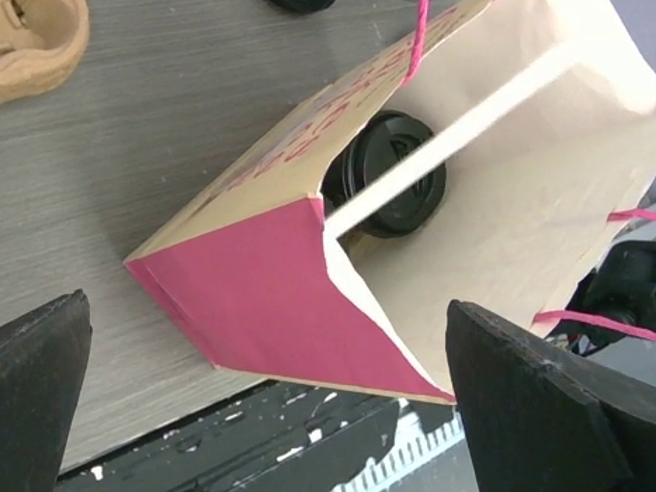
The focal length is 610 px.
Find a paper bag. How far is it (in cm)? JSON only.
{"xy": [535, 93], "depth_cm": 36.1}
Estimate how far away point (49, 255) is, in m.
0.418
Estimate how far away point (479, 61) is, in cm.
37.1
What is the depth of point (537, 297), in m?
0.279
